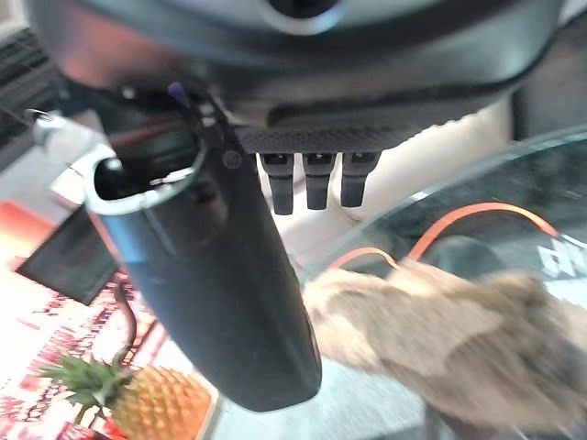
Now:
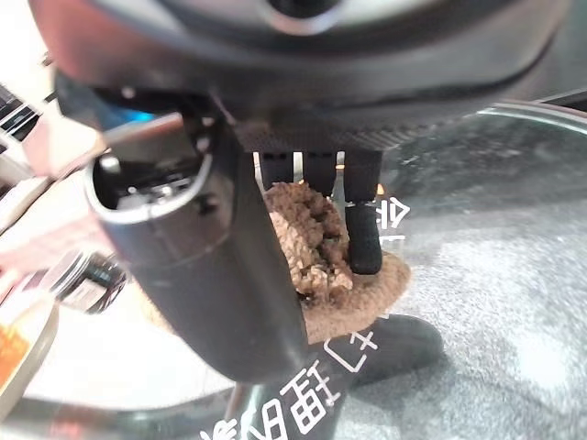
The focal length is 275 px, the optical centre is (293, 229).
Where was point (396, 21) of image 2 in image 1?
on the gripper
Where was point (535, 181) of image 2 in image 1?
out of view
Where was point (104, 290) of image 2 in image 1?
hidden
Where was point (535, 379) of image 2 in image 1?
out of view
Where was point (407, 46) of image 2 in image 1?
on the gripper
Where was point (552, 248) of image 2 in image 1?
out of view
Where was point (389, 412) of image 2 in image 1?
out of view
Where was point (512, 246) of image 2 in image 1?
out of view
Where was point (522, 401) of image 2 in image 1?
out of view
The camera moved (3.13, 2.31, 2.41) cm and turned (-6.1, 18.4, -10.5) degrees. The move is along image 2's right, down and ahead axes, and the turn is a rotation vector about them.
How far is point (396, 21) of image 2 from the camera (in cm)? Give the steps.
Same point in image 1: it moves with the camera, so can't triangulate
Depth: about 3.9 cm
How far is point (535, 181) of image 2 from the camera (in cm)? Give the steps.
Same point in image 1: out of view, so can't triangulate
Depth: about 13.1 cm
